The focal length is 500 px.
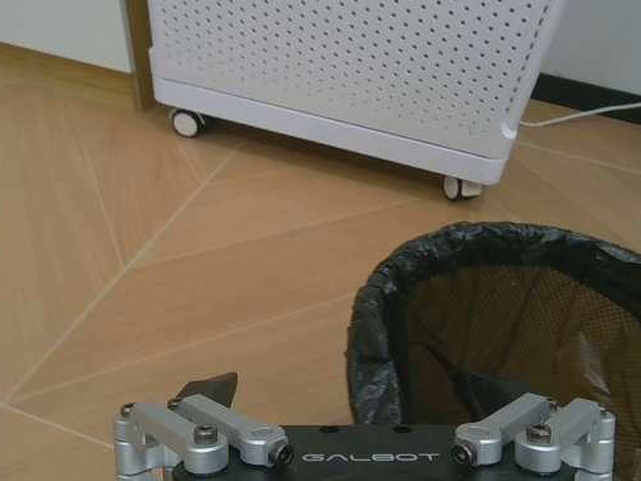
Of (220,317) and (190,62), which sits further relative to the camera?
(190,62)

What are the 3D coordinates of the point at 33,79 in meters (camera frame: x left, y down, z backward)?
(0.531, -0.298, -0.941)

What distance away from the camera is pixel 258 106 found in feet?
2.536

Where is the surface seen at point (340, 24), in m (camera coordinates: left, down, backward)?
(-0.026, -0.281, -0.665)

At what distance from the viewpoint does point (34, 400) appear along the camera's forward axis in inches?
18.51

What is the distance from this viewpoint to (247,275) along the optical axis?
0.630 m

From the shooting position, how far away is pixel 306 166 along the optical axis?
83.2 cm

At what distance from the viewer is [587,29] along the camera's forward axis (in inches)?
40.98

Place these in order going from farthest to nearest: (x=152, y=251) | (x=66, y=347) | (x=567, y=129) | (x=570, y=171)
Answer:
(x=567, y=129) → (x=570, y=171) → (x=152, y=251) → (x=66, y=347)

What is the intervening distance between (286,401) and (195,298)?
0.176 meters

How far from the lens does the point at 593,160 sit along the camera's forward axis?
0.961m

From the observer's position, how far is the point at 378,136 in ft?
2.424

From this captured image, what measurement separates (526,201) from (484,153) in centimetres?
17.1

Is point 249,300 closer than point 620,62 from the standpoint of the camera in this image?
Yes

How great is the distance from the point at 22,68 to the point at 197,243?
22.71 inches

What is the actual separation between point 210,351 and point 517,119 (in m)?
0.507

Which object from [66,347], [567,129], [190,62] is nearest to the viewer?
[66,347]

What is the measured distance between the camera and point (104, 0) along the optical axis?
0.781 metres

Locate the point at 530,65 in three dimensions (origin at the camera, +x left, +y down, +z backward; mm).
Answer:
(-262, -218, -626)

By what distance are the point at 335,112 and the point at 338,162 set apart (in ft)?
0.402

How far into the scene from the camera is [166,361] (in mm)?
520

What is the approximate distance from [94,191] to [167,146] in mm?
159

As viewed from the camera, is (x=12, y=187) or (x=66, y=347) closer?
(x=66, y=347)
